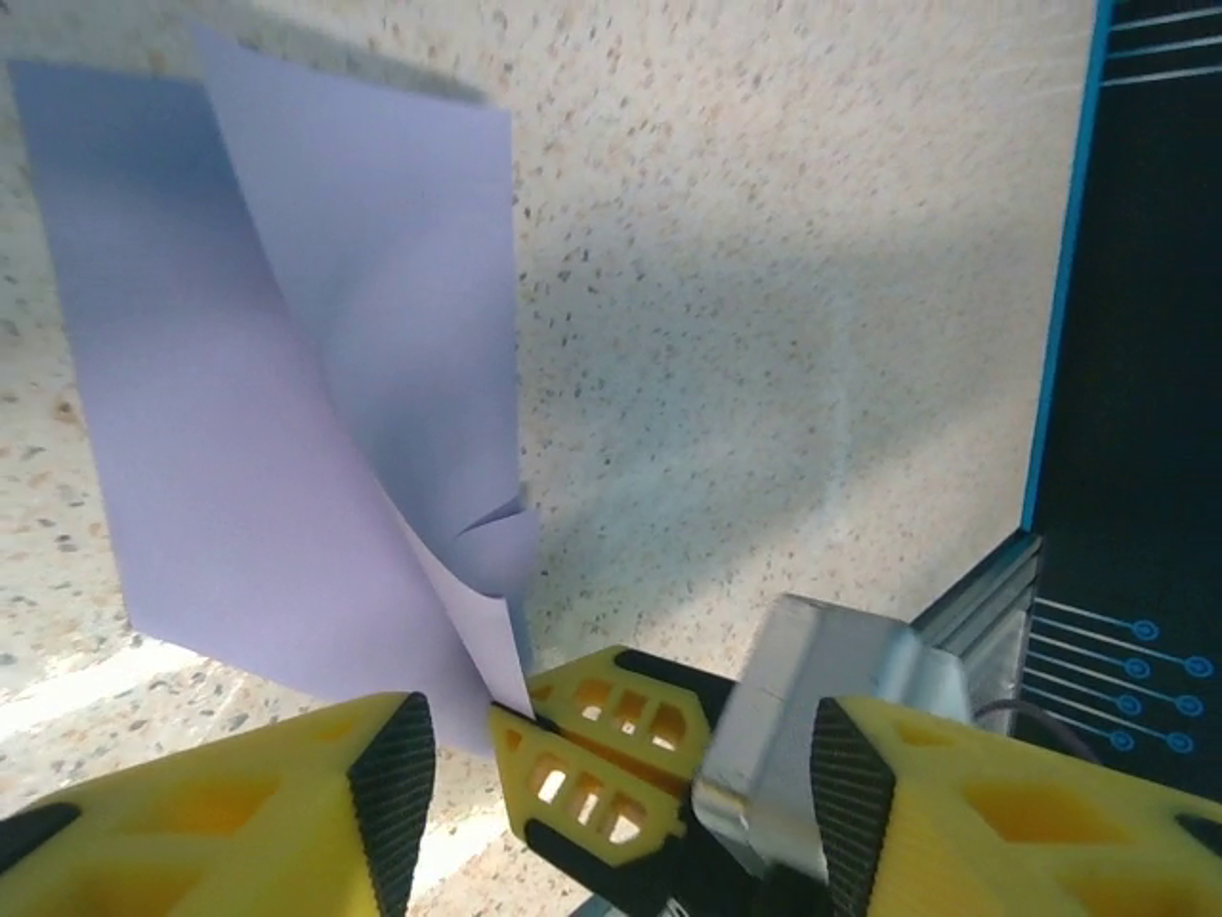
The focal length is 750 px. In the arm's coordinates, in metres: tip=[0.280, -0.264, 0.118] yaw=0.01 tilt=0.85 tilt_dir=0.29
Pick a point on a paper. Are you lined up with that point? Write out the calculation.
Paper: at (260, 409)
Where the gripper would land if it went straight down: (267, 527)
Error right in the image ≈ 0.001 m
Error up in the image ≈ 0.026 m
Image right, in the arm's axes = (cos(yaw), sin(yaw)) = (cos(0.01), sin(0.01)) = (1.000, 0.010)
Image up, in the arm's axes = (-sin(yaw), cos(yaw)) = (-0.010, 1.000)
Move = error right · image right + error up · image up = 0.001 · (1.000, 0.010) + 0.026 · (-0.010, 1.000) = (0.001, 0.026) m
Target = tip + move = (0.280, -0.264) + (0.001, 0.026) = (0.281, -0.238) m
Length of the move = √(0.001² + 0.026²) = 0.026 m
Lined up (within 0.02 m)? 0.026 ≥ 0.02, so no
